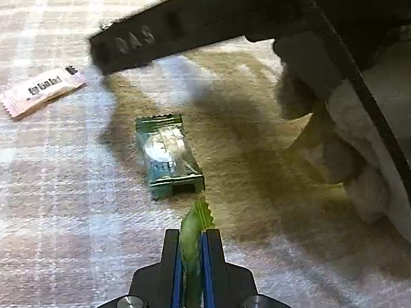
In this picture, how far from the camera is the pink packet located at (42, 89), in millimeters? 170mm
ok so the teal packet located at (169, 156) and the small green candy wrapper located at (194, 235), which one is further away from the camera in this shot the teal packet
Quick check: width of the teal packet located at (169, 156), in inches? 0.9in
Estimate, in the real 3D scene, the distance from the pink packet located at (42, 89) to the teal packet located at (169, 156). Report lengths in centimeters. 8.3cm
